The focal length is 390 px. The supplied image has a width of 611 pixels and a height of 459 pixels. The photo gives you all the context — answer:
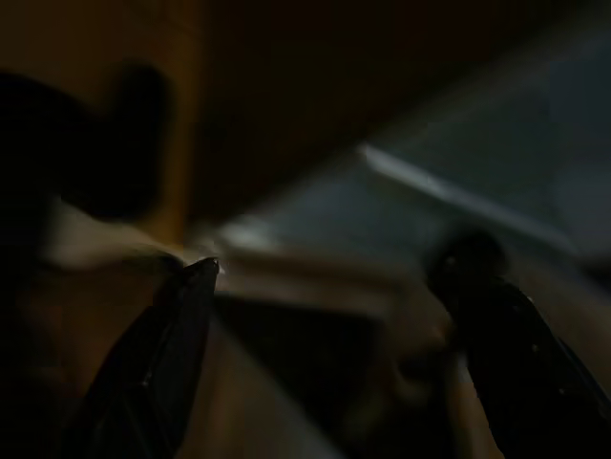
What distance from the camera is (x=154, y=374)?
6.8 centimetres

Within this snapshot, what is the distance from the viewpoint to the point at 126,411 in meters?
0.07

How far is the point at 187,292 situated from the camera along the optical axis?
87mm

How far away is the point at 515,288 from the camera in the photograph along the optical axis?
0.09 meters

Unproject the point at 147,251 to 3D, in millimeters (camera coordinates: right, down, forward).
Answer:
(-216, 31, 519)

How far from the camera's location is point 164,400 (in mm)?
73

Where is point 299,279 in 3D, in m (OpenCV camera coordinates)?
(-0.020, 0.105, 0.802)

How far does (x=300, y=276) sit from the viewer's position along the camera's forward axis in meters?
0.80

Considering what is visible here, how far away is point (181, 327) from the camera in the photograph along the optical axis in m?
0.08

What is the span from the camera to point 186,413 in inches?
3.31

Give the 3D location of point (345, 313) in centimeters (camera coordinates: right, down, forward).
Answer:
(7.7, 17.9, 82.5)

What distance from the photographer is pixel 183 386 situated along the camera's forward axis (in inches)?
3.20
